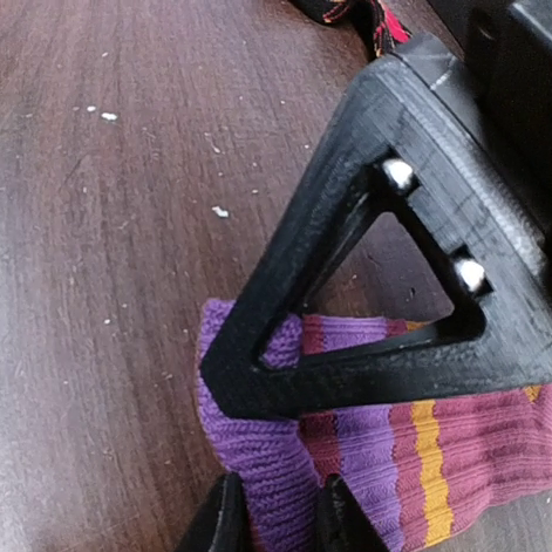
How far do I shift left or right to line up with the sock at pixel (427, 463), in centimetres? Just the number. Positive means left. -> -4.8
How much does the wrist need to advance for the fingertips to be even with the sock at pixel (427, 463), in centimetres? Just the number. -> 1.8
